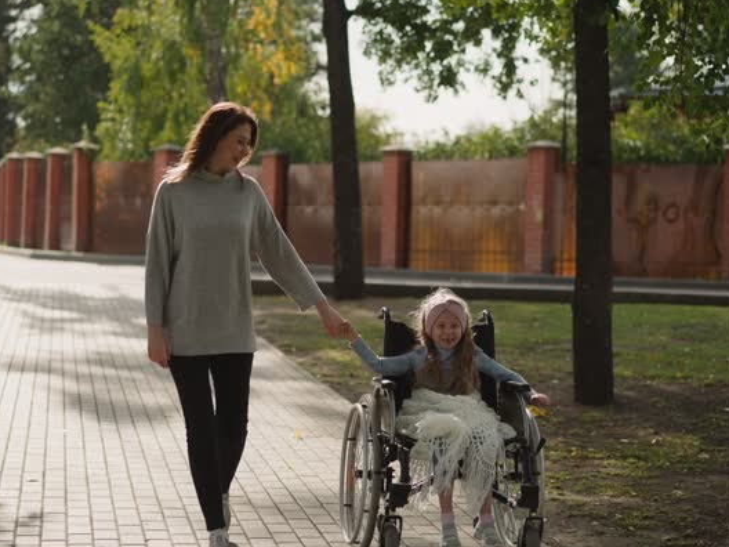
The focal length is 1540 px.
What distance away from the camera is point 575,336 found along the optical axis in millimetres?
12039

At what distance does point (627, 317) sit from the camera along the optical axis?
21175 mm

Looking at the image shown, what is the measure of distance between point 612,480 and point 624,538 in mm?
1557

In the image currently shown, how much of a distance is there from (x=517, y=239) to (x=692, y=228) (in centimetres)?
364

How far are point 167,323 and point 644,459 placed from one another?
167 inches

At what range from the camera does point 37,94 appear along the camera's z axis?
71.4 metres

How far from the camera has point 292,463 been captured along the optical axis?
8914mm

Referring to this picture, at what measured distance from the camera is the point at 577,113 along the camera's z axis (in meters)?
11.9

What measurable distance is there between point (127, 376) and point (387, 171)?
68.2ft

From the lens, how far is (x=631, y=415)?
11.5 metres

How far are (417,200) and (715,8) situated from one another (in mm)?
23385

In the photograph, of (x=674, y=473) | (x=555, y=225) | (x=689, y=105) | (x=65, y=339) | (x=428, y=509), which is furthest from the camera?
(x=555, y=225)

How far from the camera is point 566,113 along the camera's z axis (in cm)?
4188

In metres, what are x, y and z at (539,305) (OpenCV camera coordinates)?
(2.64, 0.49, 23.36)

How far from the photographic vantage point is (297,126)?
158ft

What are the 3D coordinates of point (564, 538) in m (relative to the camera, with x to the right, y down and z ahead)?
(0.94, 1.25, 7.27)

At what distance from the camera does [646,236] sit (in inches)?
1197

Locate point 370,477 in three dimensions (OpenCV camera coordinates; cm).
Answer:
(3, 86, 650)

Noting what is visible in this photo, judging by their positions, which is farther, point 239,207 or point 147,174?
point 147,174

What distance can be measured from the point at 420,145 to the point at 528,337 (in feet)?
64.7

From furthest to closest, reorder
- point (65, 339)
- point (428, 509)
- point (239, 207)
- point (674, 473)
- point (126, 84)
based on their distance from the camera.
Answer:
point (126, 84) > point (65, 339) > point (674, 473) > point (428, 509) > point (239, 207)

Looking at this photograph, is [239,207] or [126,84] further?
[126,84]

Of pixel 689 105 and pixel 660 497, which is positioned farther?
pixel 689 105
